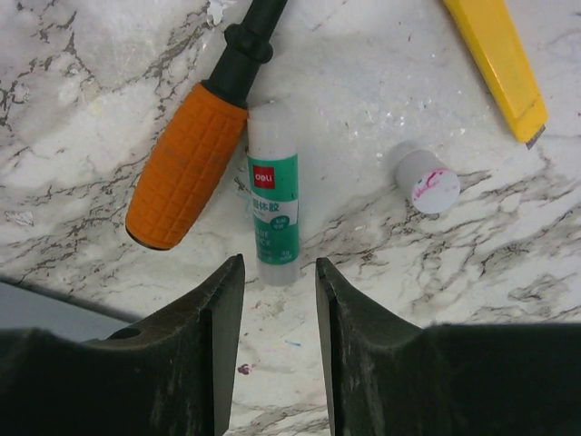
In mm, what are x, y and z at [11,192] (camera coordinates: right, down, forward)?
(-121, -12, 150)

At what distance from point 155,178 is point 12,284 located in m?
0.112

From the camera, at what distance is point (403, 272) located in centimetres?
18.5

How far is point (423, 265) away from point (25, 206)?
189 millimetres

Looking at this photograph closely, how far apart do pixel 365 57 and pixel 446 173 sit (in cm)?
5.3

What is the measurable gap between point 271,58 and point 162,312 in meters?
0.096

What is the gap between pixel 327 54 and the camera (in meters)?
0.131

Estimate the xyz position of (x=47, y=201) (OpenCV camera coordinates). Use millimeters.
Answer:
(-107, -8, 153)

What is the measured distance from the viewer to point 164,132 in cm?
12.6

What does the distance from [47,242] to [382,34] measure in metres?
0.170

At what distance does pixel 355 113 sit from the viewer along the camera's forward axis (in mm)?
143

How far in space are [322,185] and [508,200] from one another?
0.295 feet

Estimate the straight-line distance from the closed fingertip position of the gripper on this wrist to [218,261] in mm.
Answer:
40

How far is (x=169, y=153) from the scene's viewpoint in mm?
124

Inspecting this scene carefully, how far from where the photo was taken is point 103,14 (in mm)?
121

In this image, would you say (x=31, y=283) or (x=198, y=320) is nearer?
(x=198, y=320)

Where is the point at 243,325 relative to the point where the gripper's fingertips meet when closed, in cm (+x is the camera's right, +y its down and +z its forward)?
(-2.2, 3.9, 4.8)

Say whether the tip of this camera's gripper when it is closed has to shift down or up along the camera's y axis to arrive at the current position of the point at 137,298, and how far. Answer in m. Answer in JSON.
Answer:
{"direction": "down", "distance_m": 0.021}

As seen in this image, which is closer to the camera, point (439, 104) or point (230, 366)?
point (230, 366)

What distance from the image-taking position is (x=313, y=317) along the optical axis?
0.647 ft

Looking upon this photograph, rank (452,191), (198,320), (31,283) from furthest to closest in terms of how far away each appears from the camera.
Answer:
(31,283)
(452,191)
(198,320)

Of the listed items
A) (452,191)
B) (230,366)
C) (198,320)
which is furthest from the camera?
(452,191)

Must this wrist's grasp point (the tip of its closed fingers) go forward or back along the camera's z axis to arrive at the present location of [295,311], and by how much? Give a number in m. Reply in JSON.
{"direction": "forward", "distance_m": 0.045}

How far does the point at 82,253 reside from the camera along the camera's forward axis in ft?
0.550

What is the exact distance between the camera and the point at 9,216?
0.156 metres

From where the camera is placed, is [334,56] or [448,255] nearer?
[334,56]

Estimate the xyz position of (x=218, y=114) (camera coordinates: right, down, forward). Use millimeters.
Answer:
(-25, -35, 119)
